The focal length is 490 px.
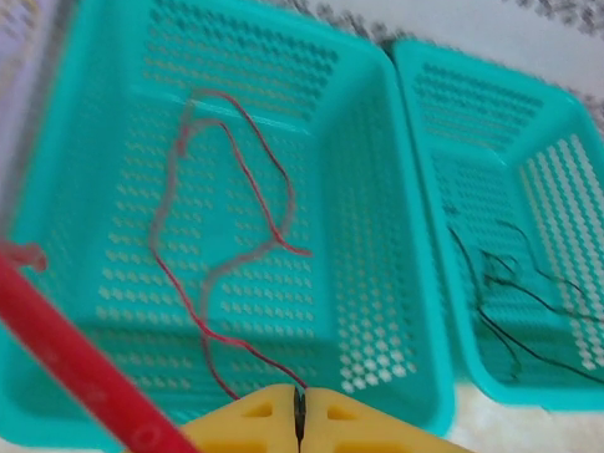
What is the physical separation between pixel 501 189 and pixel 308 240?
0.28 metres

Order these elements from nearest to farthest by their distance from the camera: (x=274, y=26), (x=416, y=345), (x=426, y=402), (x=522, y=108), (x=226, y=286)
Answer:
(x=426, y=402), (x=416, y=345), (x=226, y=286), (x=274, y=26), (x=522, y=108)

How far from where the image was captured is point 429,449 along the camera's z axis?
6.8cm

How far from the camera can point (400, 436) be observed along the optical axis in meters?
0.07

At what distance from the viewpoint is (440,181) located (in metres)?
0.56

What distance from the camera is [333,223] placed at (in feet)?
1.45

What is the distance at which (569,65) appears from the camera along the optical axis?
548mm

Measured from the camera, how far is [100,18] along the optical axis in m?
0.35

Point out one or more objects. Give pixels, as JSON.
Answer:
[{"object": "red cable", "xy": [206, 331]}]

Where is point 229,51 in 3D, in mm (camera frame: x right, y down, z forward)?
(-65, -156, 439)

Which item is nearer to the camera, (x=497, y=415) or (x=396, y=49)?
(x=497, y=415)

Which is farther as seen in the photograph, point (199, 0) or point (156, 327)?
point (199, 0)

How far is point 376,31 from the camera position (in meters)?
0.49

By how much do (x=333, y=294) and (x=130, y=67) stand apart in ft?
0.86

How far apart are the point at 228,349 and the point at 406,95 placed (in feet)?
0.87

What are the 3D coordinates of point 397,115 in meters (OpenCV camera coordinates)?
(0.081, -0.094, 0.417)

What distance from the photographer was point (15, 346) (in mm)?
225

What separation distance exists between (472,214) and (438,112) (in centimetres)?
12.0
